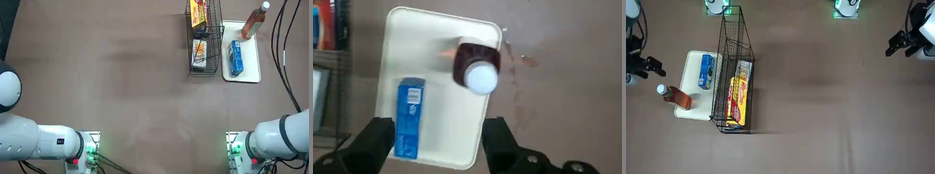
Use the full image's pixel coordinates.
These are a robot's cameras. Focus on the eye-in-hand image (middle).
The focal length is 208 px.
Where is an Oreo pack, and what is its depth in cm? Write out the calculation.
Location: (409, 116)
Edges: (403, 157), (412, 77)
Size in pixels = sqrt((412 - 403)^2 + (157 - 77)^2) = 81 px
Actual size: about 18.4 cm
Depth = focal length * actual size / size in pixels = 208 * 18.4 / 81 = 47.2 cm
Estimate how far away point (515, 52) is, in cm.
49.1
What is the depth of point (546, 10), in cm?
47.5
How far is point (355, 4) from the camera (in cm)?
47.6
